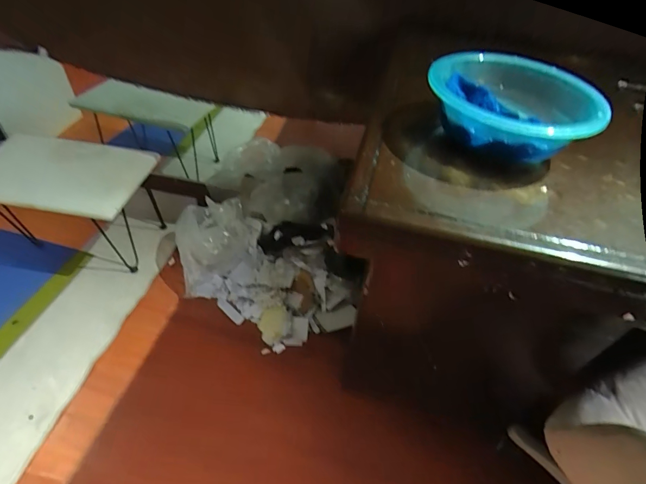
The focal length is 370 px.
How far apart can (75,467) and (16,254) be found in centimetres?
79.4

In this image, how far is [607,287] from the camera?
1.160 ft

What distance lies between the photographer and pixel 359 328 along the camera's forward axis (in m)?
1.04

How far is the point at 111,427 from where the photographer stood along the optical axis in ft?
2.96

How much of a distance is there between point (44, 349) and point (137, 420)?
1.269ft

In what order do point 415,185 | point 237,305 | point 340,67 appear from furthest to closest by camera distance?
point 237,305 > point 340,67 > point 415,185

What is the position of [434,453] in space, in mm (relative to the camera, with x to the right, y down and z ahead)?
(269, 513, 895)

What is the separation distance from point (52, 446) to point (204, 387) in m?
0.35

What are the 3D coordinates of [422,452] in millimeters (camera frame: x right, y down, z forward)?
(241, 514, 901)

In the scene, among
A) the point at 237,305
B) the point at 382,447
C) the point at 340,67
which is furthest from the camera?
the point at 237,305

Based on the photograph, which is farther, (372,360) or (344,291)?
(344,291)

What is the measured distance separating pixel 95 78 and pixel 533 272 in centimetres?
176.7

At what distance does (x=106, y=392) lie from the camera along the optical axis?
3.190ft

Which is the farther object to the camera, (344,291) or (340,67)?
(344,291)

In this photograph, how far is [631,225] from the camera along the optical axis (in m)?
0.38

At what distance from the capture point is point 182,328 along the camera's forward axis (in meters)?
1.11

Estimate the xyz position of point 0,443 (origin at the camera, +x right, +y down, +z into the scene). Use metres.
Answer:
(-0.755, 0.472, 0.867)

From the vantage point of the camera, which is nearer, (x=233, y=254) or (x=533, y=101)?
(x=533, y=101)

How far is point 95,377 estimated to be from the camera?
1003 millimetres

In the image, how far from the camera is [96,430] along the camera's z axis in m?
0.90

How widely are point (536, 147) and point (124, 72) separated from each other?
1.19 m

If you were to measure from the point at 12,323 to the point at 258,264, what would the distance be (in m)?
0.72

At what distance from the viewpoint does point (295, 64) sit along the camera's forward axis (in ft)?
2.45
